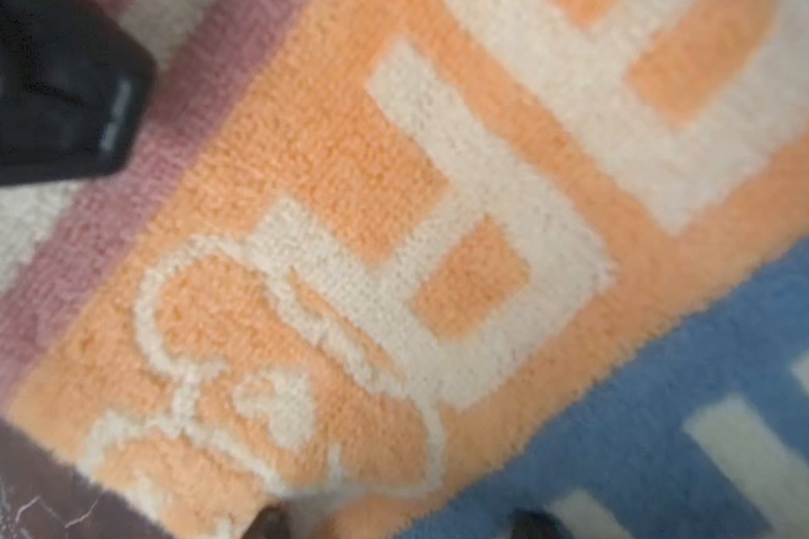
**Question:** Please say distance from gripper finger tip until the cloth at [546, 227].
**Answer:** 2.3 in

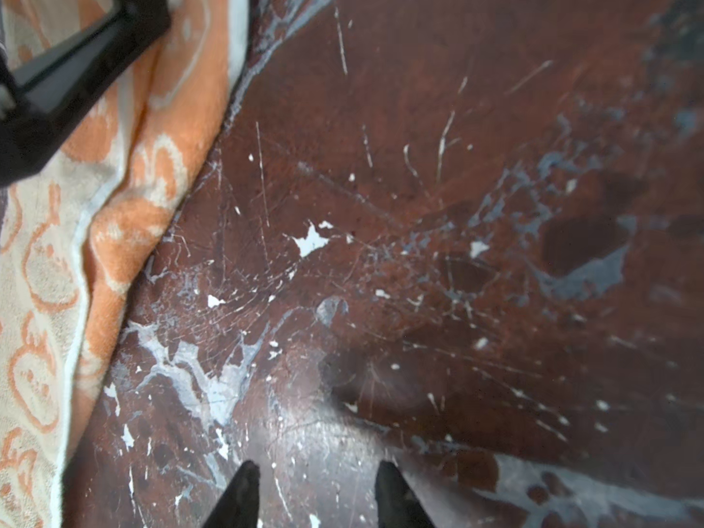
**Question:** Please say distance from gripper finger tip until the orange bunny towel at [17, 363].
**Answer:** 7.9 in

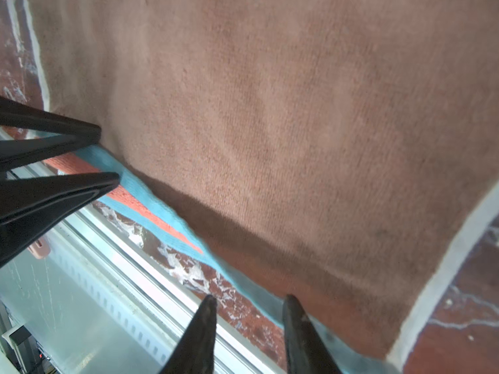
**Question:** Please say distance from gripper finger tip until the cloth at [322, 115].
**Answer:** 3.2 in

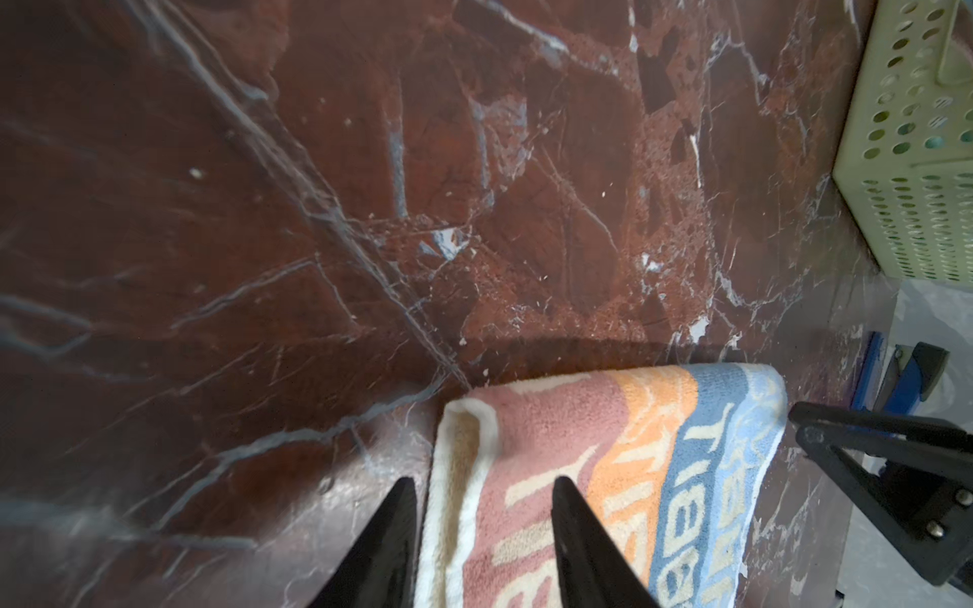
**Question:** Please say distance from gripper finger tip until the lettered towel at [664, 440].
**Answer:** 4.8 in

